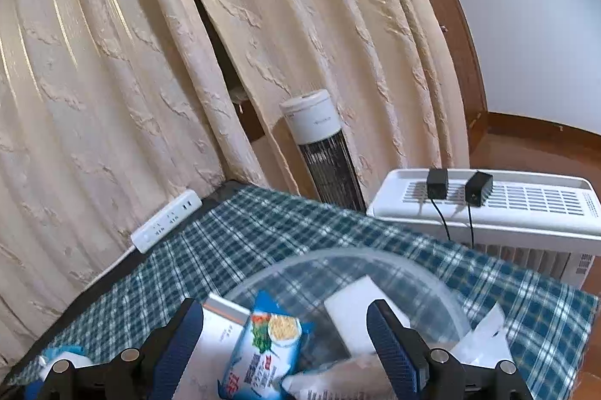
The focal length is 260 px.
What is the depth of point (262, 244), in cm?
35.5
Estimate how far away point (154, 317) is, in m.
0.324
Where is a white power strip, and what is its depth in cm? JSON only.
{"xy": [181, 206], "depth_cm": 56.9}
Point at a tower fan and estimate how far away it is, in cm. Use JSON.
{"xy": [312, 118], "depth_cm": 53.1}
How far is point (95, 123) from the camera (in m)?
0.418
